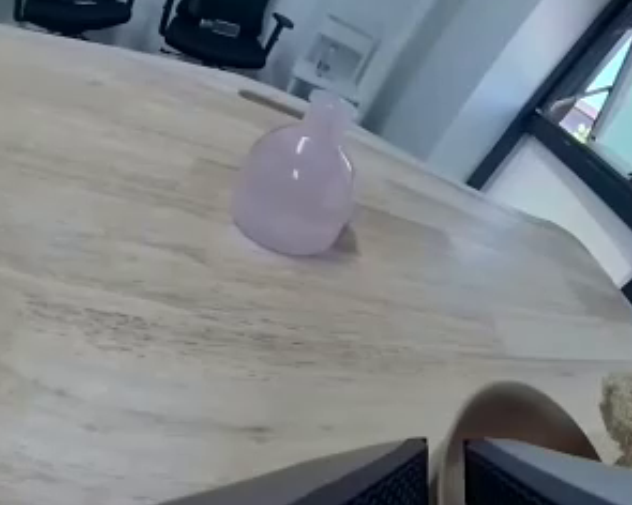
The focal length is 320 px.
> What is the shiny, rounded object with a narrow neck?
A pink vase
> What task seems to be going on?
Handling objects on a table; exact task unclear
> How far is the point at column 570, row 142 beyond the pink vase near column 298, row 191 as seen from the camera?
Around 73.1 cm, I think.
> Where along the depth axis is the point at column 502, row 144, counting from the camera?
I'd estimate 127.0 cm.
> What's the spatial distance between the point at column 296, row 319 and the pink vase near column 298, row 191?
The distance is about 7.4 cm.
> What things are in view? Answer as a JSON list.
["pink vase", "wooden table", "office chairs", "window", "gripper fingers", "brown curved object", "rough beige object", "white stand"]
